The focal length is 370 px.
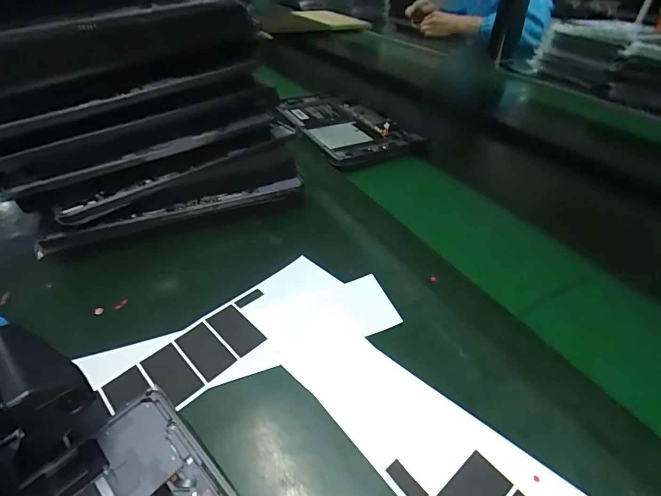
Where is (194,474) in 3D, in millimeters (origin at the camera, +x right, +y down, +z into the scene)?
(-70, 116, 192)

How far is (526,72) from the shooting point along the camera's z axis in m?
1.000

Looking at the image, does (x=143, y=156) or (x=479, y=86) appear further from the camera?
(x=479, y=86)

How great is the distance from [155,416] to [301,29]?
1331mm

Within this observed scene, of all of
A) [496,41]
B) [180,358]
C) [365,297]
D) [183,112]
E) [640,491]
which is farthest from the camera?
[496,41]

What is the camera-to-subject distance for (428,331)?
288mm

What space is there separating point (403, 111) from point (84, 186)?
0.721 metres

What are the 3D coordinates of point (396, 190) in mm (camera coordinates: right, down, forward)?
(94, -83, 534)

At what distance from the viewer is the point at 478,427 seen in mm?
235

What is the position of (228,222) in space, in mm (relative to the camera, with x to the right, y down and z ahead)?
(-105, -26, 383)

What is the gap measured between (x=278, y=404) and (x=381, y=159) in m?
0.374

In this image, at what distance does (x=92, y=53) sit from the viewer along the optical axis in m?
0.296

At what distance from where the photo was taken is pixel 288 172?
418mm

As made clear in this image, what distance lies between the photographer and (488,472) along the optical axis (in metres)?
0.215

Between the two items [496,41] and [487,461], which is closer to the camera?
[487,461]

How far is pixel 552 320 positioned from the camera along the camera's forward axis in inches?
12.35

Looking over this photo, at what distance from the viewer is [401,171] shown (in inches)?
20.63

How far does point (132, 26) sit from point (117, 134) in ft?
0.296

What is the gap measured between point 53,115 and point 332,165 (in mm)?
304

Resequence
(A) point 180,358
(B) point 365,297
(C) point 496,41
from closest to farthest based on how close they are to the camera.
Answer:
(A) point 180,358, (B) point 365,297, (C) point 496,41

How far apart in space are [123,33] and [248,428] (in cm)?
30.8

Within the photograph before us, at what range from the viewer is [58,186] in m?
0.324
